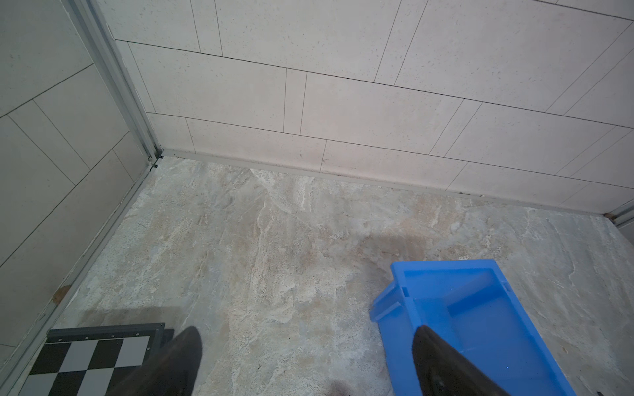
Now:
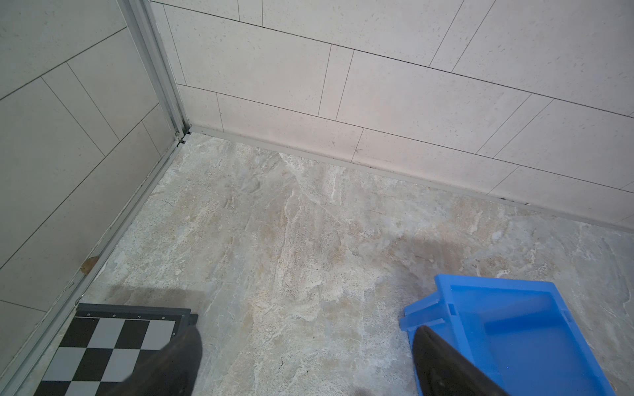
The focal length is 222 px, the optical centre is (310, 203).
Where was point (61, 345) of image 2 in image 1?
[31, 372]
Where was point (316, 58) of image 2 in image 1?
[274, 81]
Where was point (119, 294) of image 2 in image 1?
[92, 319]
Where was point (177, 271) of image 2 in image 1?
[152, 290]
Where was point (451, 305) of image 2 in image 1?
[404, 288]
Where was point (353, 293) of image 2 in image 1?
[325, 292]
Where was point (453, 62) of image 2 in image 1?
[394, 77]
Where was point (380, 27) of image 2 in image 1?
[327, 51]
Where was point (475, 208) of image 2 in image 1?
[435, 203]
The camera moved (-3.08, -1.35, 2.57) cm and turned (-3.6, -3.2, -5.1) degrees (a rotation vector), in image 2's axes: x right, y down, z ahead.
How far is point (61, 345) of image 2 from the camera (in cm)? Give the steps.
Match in image 1: (31, 372)
Lens distortion: small, but non-square pixels can throw off triangulation
Depth by eye ≈ 22.6 cm
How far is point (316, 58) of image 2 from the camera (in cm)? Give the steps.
Match in image 1: (274, 81)
Lens distortion: small, but non-square pixels can throw off triangulation
Depth by eye ≈ 35.6 cm
